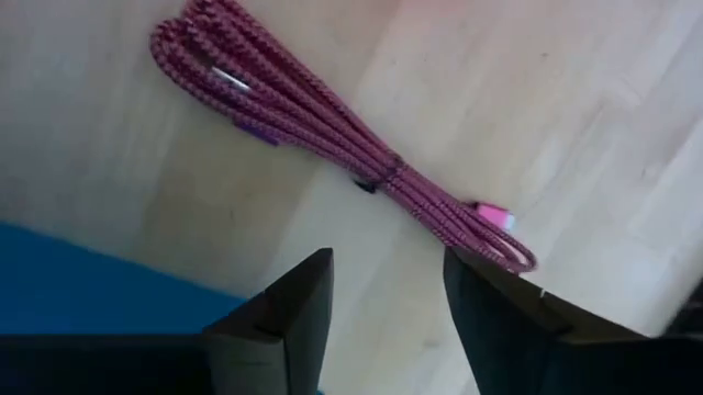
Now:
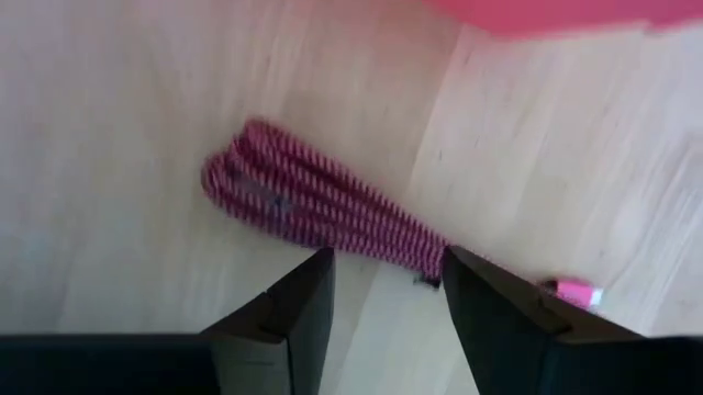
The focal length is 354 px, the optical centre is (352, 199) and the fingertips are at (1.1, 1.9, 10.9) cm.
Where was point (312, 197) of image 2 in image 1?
[269, 85]
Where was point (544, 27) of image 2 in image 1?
out of view
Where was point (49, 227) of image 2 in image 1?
out of view
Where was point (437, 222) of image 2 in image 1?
[382, 128]
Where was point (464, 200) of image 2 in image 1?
[407, 112]
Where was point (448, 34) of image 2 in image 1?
out of view
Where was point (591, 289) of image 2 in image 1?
[506, 215]
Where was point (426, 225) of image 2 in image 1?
[373, 131]
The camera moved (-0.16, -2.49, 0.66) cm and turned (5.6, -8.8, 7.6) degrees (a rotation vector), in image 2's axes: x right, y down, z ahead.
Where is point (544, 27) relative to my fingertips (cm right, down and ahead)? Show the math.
Match in image 1: out of view, so can't triangulate
Estimated depth ≈ 11.3 cm
Right of the camera = (x − centre x) × depth ÷ focal length = (544 − 352) × 11.3 ÷ 354 = 6.1 cm
Down from the camera = (y − centre y) × depth ÷ focal length = (27 − 199) × 11.3 ÷ 354 = -5.5 cm
Offset = (right, down, depth) − fingertips = (6.1, -5.5, 11.3) − (1.1, 1.9, 10.9) = (5.0, -7.4, 0.4) cm
Would closing now pinch that exact spot? no
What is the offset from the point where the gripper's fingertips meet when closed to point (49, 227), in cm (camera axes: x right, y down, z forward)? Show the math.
Match in image 1: out of view, so can't triangulate
Estimated depth ≈ 10.1 cm
Right of the camera ≈ -8.8 cm
Down from the camera ≈ 0.8 cm
Offset = (right, down, depth) − fingertips = (-8.8, 0.8, 10.1) − (1.1, 1.9, 10.9) = (-9.9, -1.1, -0.8) cm
Would closing now pinch that exact spot? no
